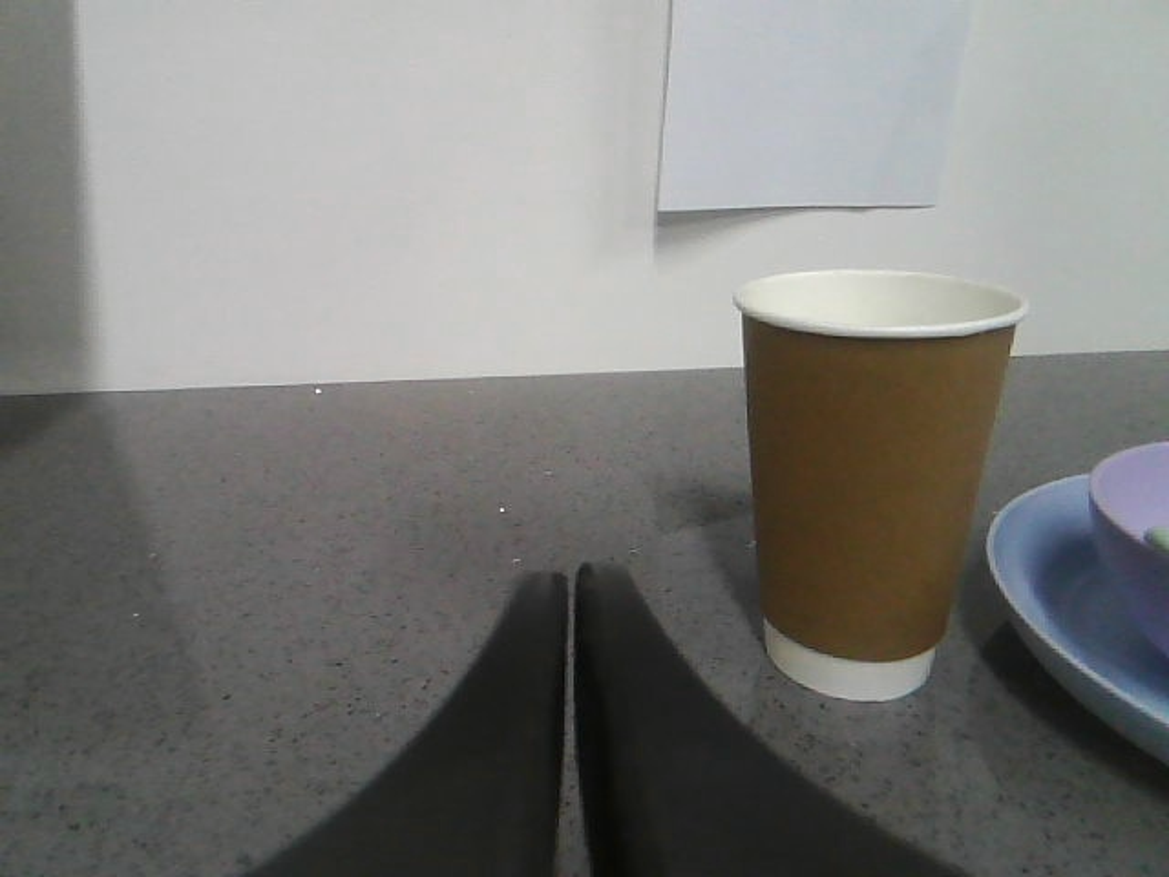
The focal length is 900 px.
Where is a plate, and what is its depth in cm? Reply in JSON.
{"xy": [1069, 616], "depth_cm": 31.5}
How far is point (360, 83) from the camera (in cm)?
58.1
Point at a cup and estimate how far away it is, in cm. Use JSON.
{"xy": [874, 366], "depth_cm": 25.7}
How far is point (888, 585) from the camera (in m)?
0.28
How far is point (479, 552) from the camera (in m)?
0.38
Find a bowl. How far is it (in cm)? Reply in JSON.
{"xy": [1129, 483], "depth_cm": 31.8}
